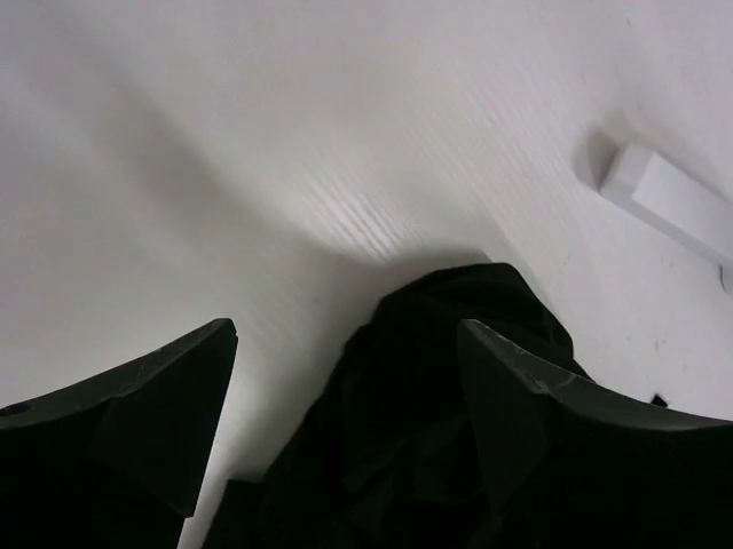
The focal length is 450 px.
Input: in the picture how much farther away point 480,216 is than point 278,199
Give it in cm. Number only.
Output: 3.9
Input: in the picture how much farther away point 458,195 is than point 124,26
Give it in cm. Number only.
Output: 6.2
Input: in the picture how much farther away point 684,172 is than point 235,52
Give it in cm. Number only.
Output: 10.0
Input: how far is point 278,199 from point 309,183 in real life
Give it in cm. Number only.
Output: 1.6
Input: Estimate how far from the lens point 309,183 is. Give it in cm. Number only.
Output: 20.0
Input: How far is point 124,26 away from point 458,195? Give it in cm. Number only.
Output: 16.1
